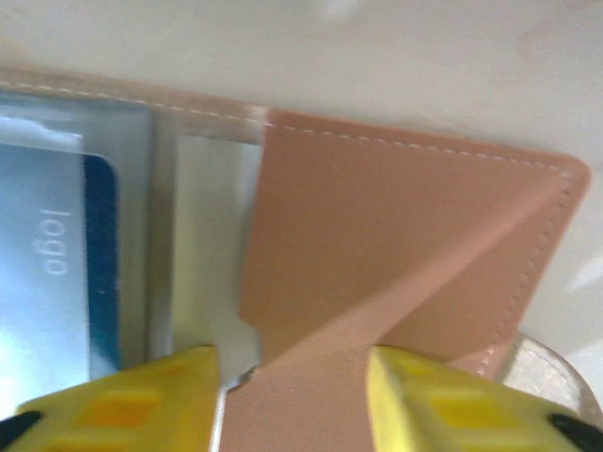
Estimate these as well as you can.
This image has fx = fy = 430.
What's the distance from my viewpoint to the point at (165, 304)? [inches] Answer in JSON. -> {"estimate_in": 3.4}
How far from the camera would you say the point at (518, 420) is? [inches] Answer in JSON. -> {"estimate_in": 2.5}
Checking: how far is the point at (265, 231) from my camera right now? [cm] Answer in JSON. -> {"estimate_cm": 8.1}
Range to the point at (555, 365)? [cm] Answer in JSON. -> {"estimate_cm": 10.3}
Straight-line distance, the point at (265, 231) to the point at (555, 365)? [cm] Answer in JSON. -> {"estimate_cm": 7.8}
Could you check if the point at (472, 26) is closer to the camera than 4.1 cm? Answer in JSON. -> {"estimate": false}
